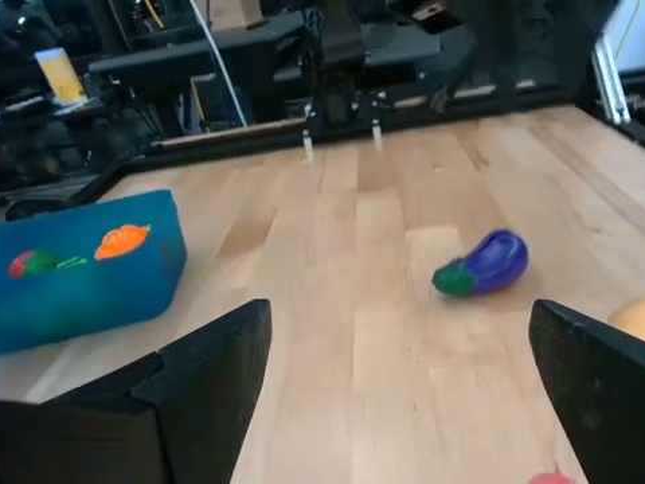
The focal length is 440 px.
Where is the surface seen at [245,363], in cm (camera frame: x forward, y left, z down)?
(9.0, 1.5, 2.5)

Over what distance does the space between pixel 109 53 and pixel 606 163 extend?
1.083 meters

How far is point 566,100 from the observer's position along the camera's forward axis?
0.616 meters

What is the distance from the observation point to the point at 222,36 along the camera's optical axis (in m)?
1.033

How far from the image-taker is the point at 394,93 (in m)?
0.896

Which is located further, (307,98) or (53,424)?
(307,98)

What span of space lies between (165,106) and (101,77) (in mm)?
1378

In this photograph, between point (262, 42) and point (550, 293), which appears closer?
point (550, 293)

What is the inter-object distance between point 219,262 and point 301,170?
0.717ft

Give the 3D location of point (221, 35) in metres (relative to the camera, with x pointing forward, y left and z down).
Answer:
(1.036, 0.233, -0.479)

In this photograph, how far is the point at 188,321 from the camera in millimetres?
358

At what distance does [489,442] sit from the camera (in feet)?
0.696

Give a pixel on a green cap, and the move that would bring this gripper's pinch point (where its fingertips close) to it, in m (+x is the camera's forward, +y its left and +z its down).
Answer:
(453, 278), offset (0.189, -0.071, 0.006)

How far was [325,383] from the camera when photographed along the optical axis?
0.272 m

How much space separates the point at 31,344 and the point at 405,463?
316mm

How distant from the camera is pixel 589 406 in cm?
7.8

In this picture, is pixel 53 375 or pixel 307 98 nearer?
pixel 53 375

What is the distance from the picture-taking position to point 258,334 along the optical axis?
0.319 ft
